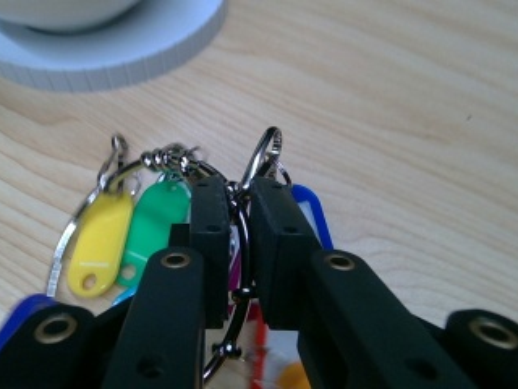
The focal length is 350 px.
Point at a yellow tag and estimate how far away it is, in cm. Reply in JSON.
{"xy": [96, 260], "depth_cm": 14.2}
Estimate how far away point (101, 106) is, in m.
0.19
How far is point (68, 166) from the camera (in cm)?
16.7
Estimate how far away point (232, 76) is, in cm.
19.7
